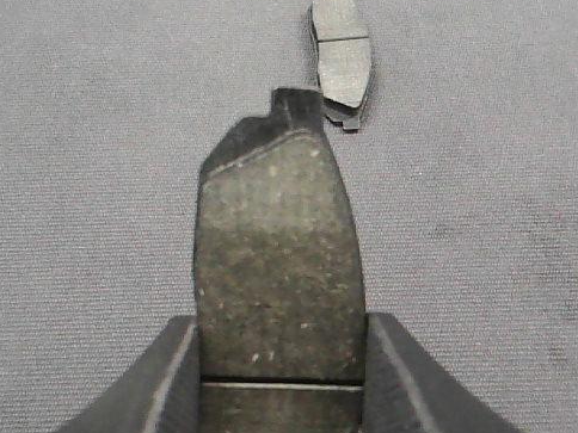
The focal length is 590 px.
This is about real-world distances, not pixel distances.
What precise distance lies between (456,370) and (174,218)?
168 millimetres

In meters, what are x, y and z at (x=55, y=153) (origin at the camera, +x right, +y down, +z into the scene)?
(-0.137, -0.037, 0.347)

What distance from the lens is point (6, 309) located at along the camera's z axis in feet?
1.004

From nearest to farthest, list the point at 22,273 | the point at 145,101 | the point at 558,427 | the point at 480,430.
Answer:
the point at 480,430 < the point at 558,427 < the point at 22,273 < the point at 145,101

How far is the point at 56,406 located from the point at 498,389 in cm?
21.5

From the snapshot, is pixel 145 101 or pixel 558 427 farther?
pixel 145 101

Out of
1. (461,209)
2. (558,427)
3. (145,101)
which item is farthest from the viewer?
(145,101)

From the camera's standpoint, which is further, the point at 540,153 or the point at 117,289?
the point at 540,153

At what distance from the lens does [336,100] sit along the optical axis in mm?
351

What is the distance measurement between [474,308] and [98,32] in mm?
290

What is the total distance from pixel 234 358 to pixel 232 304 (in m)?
0.010

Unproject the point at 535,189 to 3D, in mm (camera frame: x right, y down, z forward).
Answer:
(141, -16, 342)

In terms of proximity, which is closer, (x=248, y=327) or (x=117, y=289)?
(x=248, y=327)

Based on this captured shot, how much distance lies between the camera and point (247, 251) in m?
0.116

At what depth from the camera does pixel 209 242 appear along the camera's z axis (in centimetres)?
11.6

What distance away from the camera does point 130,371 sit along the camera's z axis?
3.79 inches

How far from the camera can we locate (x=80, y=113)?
1.179ft

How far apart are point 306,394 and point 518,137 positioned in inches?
11.31

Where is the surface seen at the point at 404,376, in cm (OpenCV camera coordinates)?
(1.8, 2.5, 9.4)

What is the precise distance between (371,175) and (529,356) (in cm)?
12.6

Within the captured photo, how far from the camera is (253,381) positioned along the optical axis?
116mm

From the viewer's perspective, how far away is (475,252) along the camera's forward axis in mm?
325

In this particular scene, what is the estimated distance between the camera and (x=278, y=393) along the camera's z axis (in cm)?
11.6
